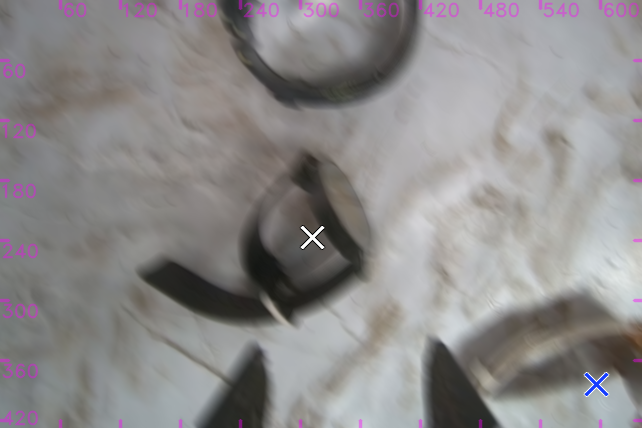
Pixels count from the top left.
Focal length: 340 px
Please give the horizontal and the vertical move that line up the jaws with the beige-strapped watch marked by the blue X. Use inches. right by 4.3 inches; down by 2.1 inches
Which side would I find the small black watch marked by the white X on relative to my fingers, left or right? left
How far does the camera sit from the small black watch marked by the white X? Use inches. approximately 6.2 inches
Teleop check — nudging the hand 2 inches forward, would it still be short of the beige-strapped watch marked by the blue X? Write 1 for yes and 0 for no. 0
